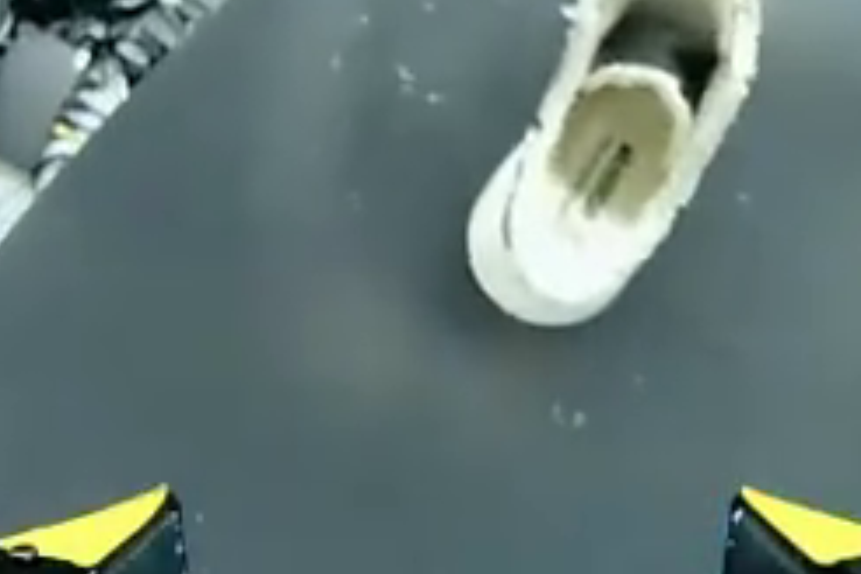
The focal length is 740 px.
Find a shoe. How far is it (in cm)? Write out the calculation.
Position in the image: (642, 103)
Edge pixels: (551, 85), (709, 160)
Size in the image = sqrt((709 - 551)^2 + (160 - 85)^2) = 175 px
Actual size: about 7.7 cm
Distance = focal length * actual size / size in the image = 740 * 7.7 / 175 = 32.6 cm
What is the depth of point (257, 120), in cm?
34.8
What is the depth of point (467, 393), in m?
0.33
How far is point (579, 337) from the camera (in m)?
0.35
